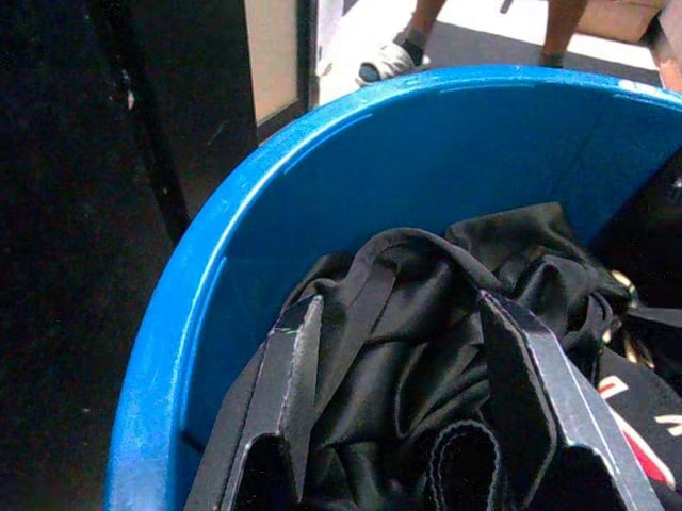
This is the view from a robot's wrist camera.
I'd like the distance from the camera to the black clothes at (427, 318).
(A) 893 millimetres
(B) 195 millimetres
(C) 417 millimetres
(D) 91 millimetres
(B)
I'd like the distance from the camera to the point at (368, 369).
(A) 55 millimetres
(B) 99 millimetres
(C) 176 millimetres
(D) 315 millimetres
(C)
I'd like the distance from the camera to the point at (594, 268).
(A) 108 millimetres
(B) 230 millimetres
(B)
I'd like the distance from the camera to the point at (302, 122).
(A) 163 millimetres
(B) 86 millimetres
(A)
